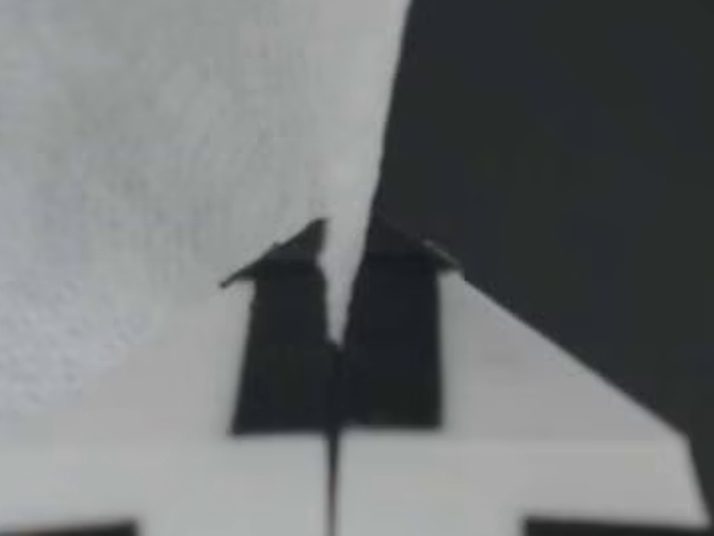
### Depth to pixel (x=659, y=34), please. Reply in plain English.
0.265 m, roughly.

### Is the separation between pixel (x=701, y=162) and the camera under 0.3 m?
Yes.

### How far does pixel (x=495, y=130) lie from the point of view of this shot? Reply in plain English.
I'd say 0.250 m.

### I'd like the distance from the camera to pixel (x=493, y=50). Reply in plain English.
Pixel (x=493, y=50) sits about 0.256 m away.

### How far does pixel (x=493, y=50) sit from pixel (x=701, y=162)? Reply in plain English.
Estimated: 0.047 m.

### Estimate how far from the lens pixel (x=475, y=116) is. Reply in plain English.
Close to 0.250 m.

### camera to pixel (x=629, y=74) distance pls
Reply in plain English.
Maybe 0.261 m.

